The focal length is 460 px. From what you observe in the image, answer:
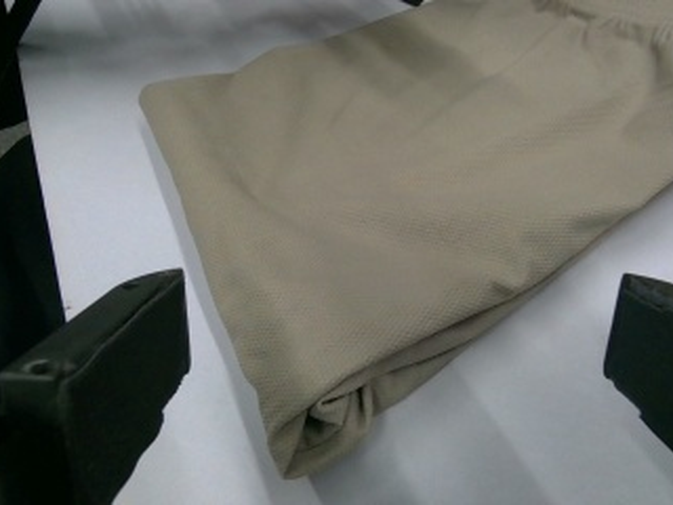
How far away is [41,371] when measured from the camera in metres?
0.06

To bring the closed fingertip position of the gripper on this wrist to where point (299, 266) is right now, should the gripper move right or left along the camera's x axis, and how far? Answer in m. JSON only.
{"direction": "left", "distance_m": 0.023}

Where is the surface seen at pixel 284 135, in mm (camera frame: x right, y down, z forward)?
(-22, -50, 196)

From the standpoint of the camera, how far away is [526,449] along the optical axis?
0.12 meters

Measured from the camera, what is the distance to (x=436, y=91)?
20.3cm

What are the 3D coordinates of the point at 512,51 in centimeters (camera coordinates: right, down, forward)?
(8.3, -9.5, 21.3)

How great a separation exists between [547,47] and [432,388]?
17.0 centimetres

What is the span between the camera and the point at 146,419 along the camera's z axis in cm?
7.5

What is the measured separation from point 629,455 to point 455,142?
12.0 centimetres

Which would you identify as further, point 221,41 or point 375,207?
point 221,41

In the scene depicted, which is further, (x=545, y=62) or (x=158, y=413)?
(x=545, y=62)

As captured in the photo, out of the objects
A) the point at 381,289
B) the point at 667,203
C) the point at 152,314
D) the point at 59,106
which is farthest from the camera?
the point at 59,106

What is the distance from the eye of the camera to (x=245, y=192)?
0.548 ft

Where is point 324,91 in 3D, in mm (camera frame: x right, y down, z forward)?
(-5, -75, 212)

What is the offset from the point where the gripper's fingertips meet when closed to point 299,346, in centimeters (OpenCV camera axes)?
(-2.2, 1.8, 0.7)

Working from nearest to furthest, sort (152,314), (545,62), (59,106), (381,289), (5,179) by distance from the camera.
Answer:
(152,314) → (381,289) → (545,62) → (59,106) → (5,179)

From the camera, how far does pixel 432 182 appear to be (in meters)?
0.17

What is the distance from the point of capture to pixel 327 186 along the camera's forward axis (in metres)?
0.18

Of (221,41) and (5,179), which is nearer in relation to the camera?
(221,41)

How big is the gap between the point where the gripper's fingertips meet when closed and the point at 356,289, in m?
0.02

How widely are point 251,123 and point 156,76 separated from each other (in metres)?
0.10

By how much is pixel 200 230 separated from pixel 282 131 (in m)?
0.07

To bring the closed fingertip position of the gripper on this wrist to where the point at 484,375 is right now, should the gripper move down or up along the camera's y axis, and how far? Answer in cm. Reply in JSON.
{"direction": "down", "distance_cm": 3.1}

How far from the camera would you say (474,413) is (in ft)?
0.43

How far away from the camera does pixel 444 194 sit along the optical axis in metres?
0.16

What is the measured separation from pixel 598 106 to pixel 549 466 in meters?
0.14

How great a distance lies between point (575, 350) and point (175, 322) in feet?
0.38
